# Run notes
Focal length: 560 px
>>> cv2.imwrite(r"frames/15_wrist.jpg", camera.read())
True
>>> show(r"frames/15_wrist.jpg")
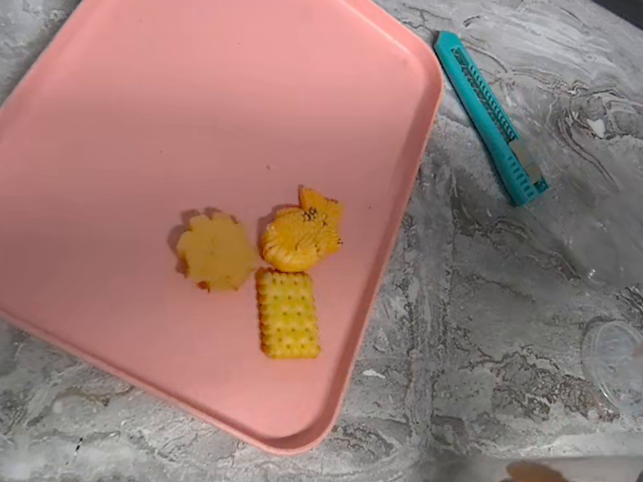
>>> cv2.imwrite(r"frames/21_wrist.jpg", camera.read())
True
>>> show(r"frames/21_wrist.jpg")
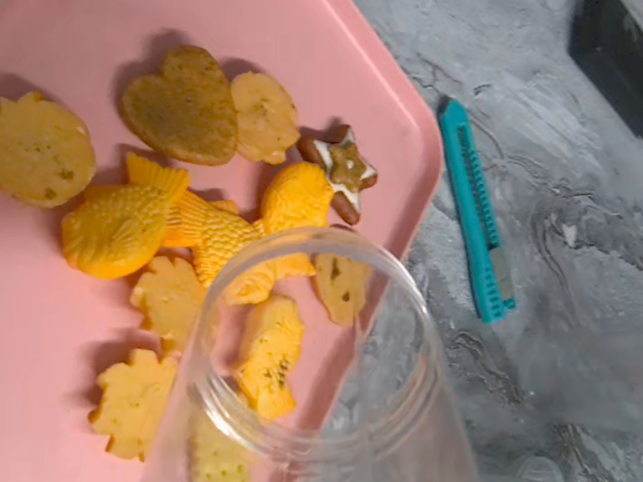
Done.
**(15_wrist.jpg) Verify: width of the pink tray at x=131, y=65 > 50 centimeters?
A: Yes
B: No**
B: No

